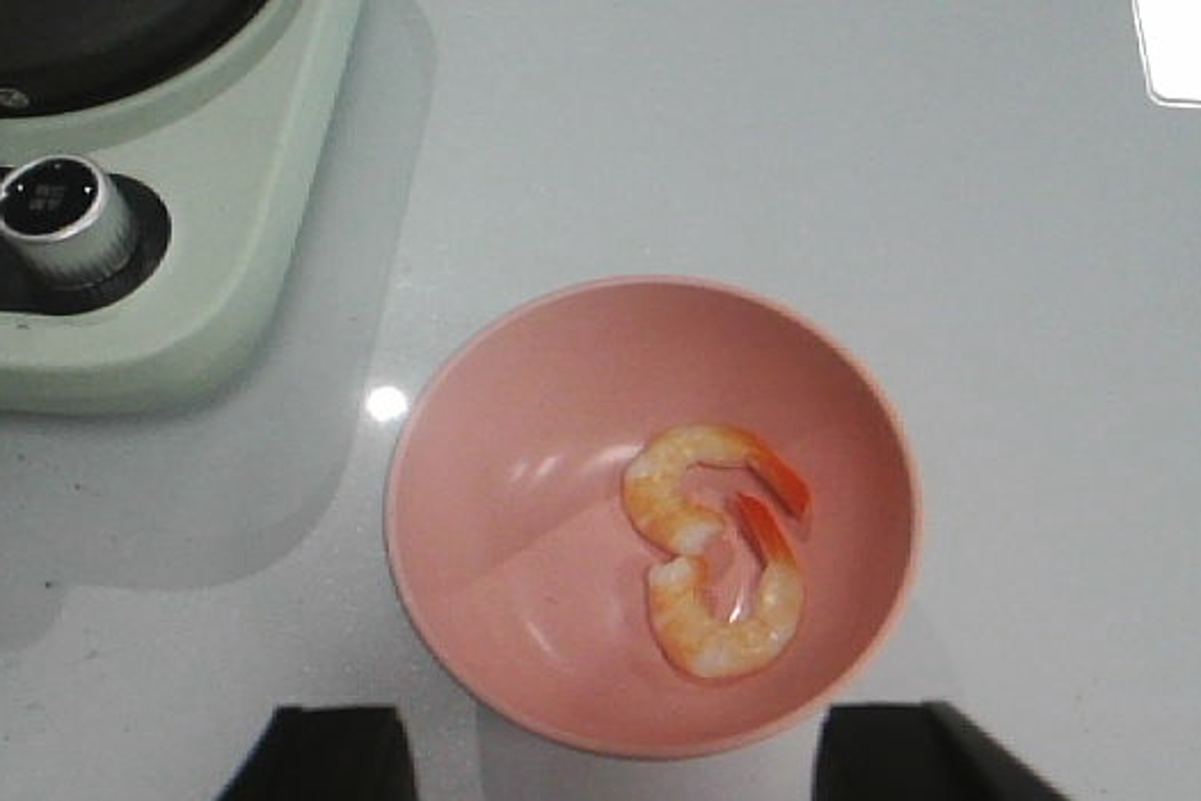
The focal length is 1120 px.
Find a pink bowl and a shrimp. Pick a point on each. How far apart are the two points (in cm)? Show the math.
Pink bowl: at (520, 559), depth ≈ 33.0 cm
Shrimp: at (710, 648), depth ≈ 31.2 cm
Difference across the image ≈ 5.9 cm
Depth difference = 33.0 − 31.2 = 1.8 cm
Distance = √(difference across the image² + depth difference²) = √(5.9² + 1.8²) = 6.2 cm
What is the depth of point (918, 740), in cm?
10.0
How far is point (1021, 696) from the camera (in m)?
0.317
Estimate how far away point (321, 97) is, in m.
0.366
